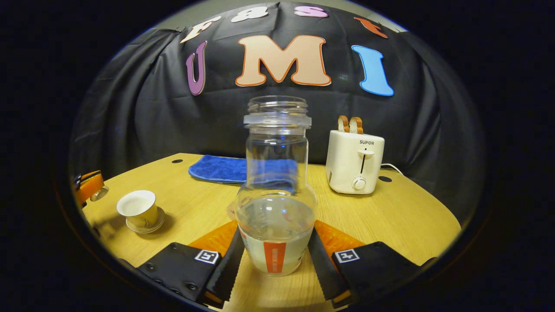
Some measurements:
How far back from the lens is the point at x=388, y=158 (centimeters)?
45 cm
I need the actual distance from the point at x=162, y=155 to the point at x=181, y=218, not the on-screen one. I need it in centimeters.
61 cm
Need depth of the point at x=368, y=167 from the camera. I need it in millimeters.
255 mm
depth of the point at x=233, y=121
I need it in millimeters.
514 mm
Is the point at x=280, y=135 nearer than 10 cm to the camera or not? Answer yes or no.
Yes
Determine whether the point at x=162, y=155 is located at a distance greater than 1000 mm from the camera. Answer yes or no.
No
